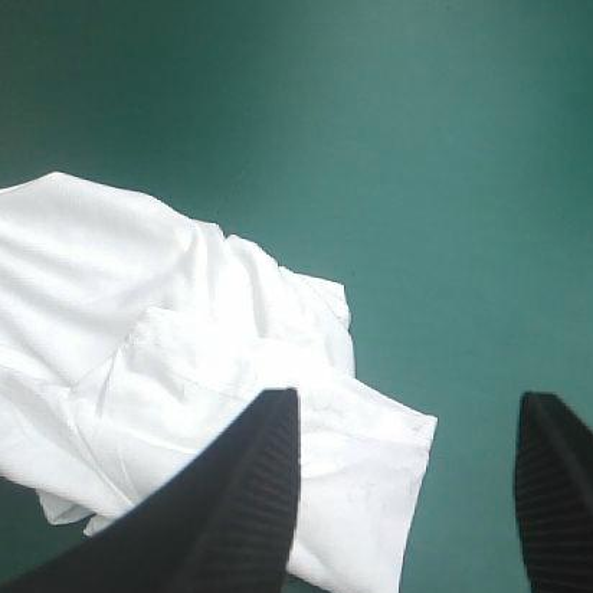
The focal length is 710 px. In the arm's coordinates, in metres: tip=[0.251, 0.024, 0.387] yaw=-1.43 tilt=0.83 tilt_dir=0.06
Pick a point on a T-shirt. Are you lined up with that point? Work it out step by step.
T-shirt: pixel (131, 333)
Going straight down, the gripper lands at: (346, 558)
Gap right in the image ≈ -0.133 m
Gap up in the image ≈ 0.119 m
Image right, in the arm's axes = (cos(yaw), sin(yaw)) = (cos(-1.43), sin(-1.43)) = (0.140, -0.990)
Image up, in the arm's axes = (-sin(yaw), cos(yaw)) = (0.990, 0.140)
Move = gap right × image right + gap up × image up = -0.133 × (0.140, -0.990) + 0.119 × (0.990, 0.140) = (0.099, 0.148) m
New position = tip + move = (0.251, 0.024) + (0.099, 0.148) = (0.350, 0.172) m
Distance to move = √(0.099² + 0.148²) = 0.178 m
Lined up (within 0.02 m)? 0.178 ≥ 0.02, so no
